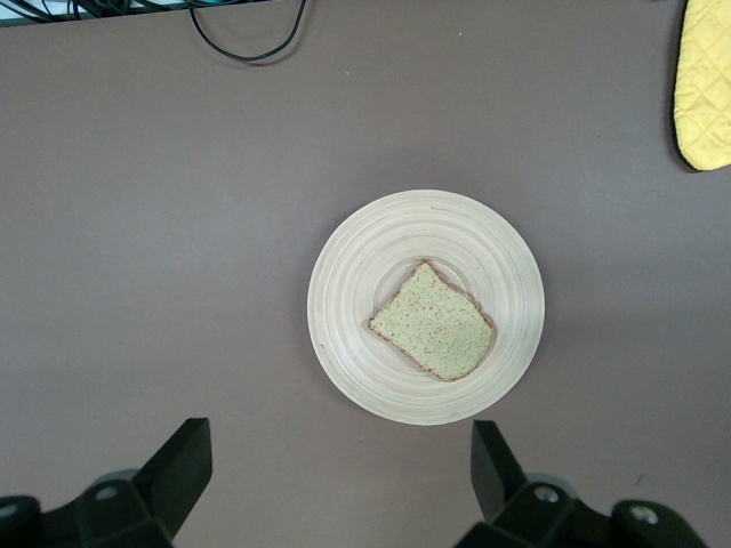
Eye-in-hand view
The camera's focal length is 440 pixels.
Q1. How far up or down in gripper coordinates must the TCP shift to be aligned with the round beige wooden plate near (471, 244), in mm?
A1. up 70

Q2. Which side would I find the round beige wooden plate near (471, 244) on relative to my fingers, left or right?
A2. right

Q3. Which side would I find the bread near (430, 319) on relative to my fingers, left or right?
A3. right

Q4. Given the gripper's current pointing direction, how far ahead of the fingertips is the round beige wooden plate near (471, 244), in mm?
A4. 419

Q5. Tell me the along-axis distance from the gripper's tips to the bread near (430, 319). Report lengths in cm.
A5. 41.4

